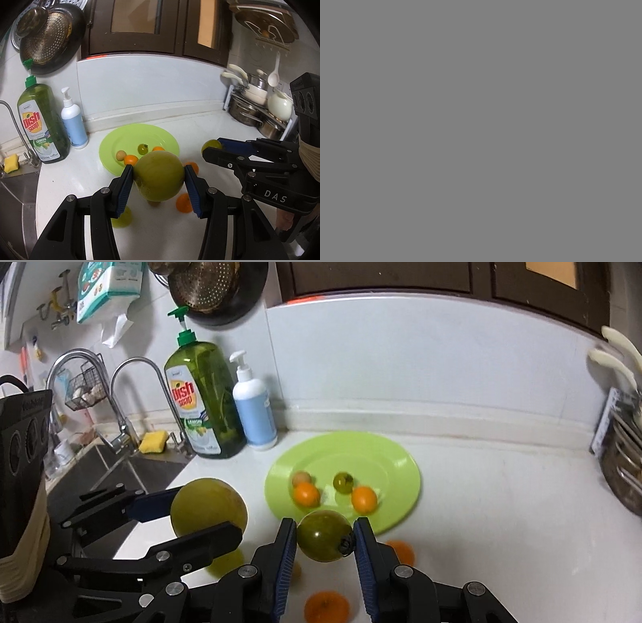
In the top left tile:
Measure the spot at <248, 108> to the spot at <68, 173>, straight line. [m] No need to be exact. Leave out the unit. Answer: 0.78
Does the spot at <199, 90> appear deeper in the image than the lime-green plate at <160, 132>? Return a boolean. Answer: True
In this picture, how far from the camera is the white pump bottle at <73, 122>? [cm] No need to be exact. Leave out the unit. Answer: 27
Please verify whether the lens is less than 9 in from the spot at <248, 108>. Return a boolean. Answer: False
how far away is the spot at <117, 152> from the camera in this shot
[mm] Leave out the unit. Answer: 297
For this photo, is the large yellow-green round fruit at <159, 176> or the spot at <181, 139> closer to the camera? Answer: large yellow-green round fruit at <159, 176>
